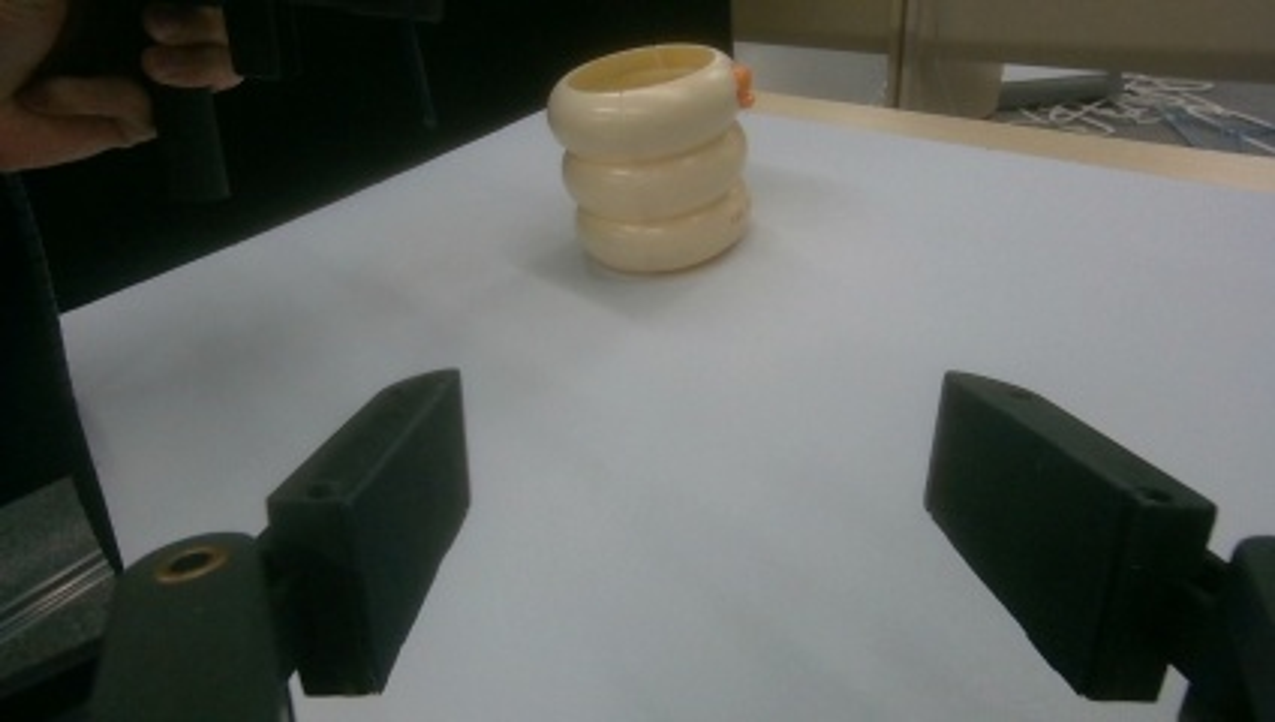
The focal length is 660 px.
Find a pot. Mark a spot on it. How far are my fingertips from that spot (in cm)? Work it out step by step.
Where the fingertips would meet: pixel (688, 398), depth: about 11.2 cm
Pot: pixel (654, 160), depth: about 32.2 cm
Forward = object depth - fingertip depth = 32.2 - 11.2 = 21.0 cm
Right of the fingertips: about 0.0 cm
Down from the fingertips: about -10.5 cm
Straight-line distance = sqrt(forward^2 + right^2 + down^2) = sqrt(21.0^2 + 0.0^2 + (-10.5)^2) = 23.5 cm
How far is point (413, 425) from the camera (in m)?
0.080
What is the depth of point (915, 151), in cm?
43.6
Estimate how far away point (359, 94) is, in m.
0.547
